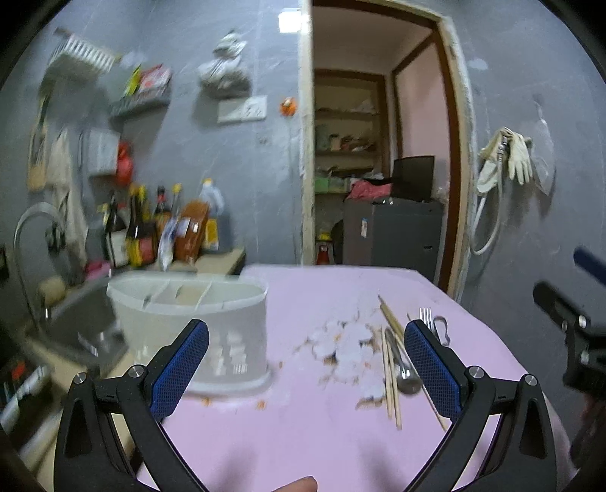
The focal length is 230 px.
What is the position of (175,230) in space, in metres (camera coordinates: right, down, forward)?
(-0.409, -0.079, 0.655)

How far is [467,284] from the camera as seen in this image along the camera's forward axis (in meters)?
0.909

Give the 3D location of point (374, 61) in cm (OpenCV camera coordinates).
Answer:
(66.5, -184.9, 157.2)

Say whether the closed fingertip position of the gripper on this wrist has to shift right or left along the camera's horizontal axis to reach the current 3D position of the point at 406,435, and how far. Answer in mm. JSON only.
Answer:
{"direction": "right", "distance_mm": 103}

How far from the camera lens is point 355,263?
1496 millimetres

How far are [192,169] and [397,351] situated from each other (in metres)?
0.824

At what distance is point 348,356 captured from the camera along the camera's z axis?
295 mm

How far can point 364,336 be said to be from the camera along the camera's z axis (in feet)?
1.113

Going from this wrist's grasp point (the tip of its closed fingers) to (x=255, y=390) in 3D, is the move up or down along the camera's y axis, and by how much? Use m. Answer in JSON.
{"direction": "down", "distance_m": 0.120}

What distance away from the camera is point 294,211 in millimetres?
803

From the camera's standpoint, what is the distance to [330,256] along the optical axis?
6.243 feet

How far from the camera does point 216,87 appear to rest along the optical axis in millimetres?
578

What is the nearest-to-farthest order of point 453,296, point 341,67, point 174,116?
point 174,116, point 453,296, point 341,67

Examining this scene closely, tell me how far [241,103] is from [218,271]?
0.576m

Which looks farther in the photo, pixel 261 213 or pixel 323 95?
pixel 323 95

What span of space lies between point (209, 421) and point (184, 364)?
0.590 ft

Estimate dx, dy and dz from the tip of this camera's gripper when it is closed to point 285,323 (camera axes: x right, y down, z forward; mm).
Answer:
(-32, 80, 251)

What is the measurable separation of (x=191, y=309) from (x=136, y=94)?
0.876 meters

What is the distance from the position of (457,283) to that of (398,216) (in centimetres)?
48.5

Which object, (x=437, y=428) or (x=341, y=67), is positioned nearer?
(x=437, y=428)

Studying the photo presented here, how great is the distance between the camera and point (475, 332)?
0.308 metres

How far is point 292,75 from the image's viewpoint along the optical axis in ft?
2.133

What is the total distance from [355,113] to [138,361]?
2244mm

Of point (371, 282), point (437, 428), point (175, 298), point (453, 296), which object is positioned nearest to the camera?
point (437, 428)

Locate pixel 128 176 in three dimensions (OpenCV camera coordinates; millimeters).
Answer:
(-663, -299, 656)

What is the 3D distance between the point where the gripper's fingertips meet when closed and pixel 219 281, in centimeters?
15.0

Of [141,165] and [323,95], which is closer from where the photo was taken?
[141,165]
